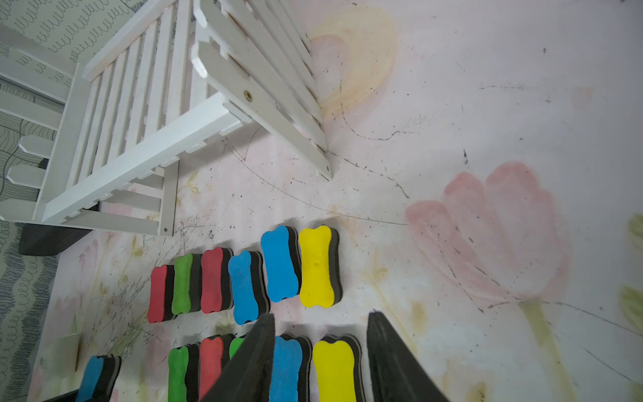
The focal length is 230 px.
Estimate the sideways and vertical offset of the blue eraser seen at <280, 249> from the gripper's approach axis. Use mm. left by 43 and down by 70
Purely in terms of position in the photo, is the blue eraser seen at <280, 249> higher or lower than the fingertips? higher
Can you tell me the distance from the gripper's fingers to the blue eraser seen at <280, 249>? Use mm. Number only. 157
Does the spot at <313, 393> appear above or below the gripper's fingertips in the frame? below
